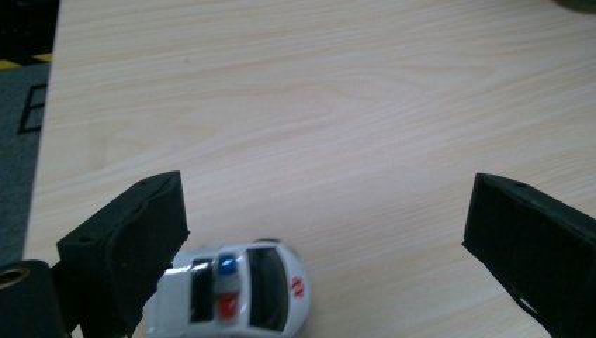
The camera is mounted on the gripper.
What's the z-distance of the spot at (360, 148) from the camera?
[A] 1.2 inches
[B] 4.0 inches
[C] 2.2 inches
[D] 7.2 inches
D
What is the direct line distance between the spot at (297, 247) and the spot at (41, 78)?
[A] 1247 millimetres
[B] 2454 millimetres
A
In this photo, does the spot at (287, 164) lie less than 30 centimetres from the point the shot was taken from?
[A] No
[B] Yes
B
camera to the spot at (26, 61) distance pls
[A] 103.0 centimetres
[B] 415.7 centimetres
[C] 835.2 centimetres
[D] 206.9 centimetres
A
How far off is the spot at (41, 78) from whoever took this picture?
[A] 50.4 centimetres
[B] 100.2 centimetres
B
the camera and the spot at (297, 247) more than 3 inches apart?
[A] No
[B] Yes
B
